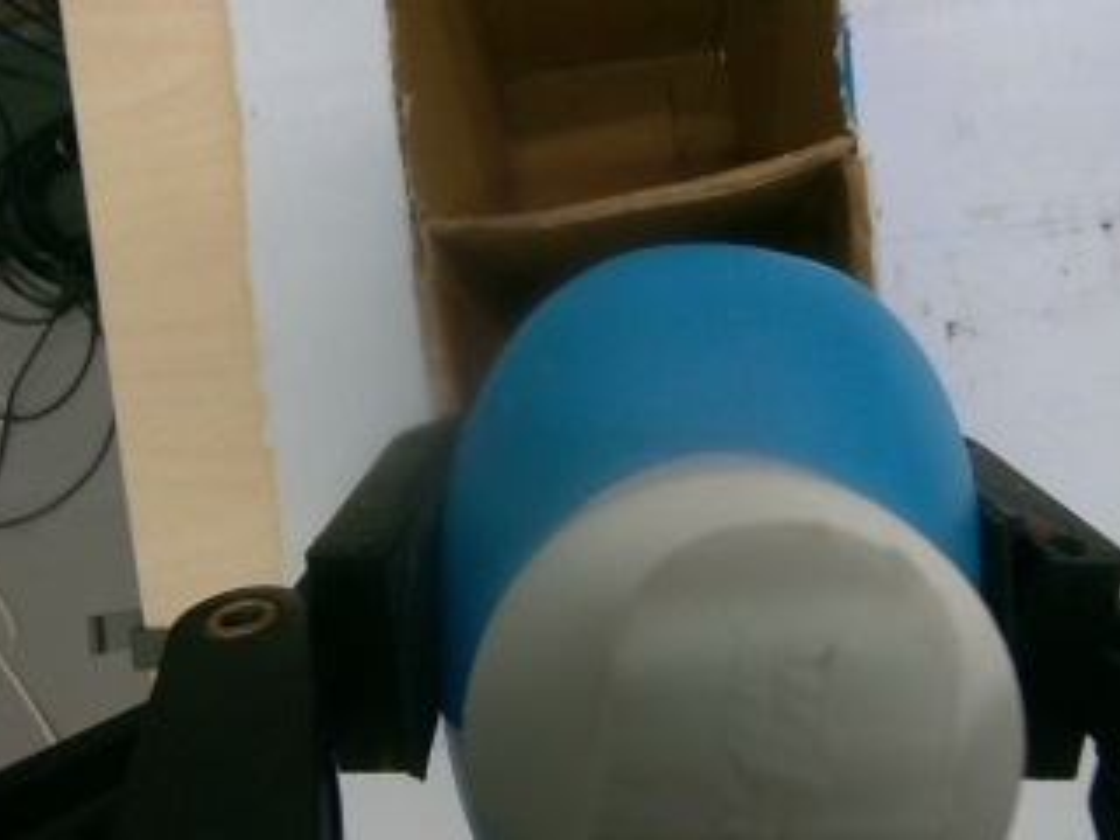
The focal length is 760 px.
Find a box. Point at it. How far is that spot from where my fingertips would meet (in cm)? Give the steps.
Where the fingertips would meet: pixel (671, 465), depth ≈ 11.2 cm
Box: pixel (621, 124), depth ≈ 31.6 cm
Forward = object depth - fingertip depth = 31.6 - 11.2 = 20.4 cm
Right of the fingertips ≈ -0.1 cm
Down from the fingertips ≈ -13.0 cm
Straight-line distance = √(forward² + right² + down²) = √(20.4² + (-0.1)² + (-13.0)²) = 24.2 cm
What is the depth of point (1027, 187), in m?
0.316
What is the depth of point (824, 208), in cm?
17.6
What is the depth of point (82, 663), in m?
0.930
